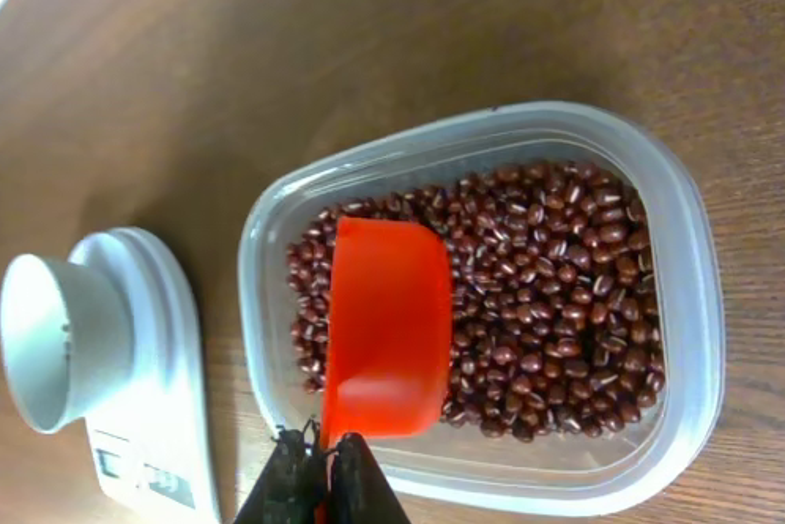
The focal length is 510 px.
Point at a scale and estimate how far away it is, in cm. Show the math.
Pixel: (148, 434)
Edges: (125, 227), (158, 517)
Apparent size = √((158 - 125)² + (517 - 227)²) = 292 px
Actual size ≈ 21.9 cm
Depth = focal length · actual size / apparent size = 510 · 21.9 / 292 = 38.2 cm
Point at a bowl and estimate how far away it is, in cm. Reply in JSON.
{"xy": [568, 475], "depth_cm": 14.4}
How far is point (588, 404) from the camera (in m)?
0.17
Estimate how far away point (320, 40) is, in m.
0.28
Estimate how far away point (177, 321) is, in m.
0.34
